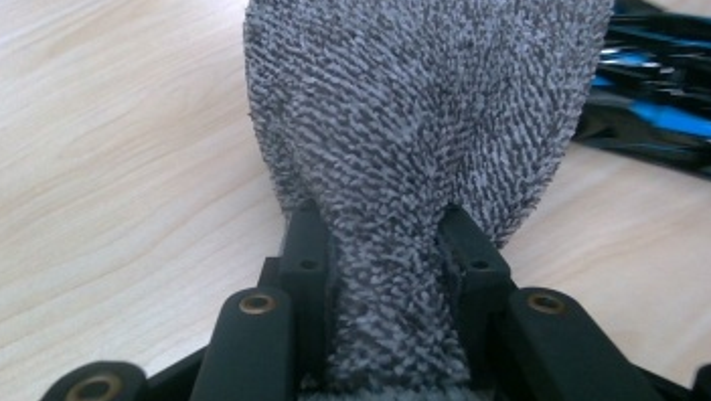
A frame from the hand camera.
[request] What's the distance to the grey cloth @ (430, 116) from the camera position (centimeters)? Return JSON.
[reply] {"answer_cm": 8.9}
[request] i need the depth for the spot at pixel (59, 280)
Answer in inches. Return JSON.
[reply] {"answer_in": 6.7}
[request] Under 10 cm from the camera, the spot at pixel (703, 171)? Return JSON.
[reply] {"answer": false}
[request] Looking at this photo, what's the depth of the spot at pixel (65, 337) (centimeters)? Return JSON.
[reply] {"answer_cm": 16.2}
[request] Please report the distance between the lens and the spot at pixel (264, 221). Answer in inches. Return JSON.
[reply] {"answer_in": 7.2}
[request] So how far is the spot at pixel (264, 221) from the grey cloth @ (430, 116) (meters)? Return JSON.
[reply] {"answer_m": 0.111}
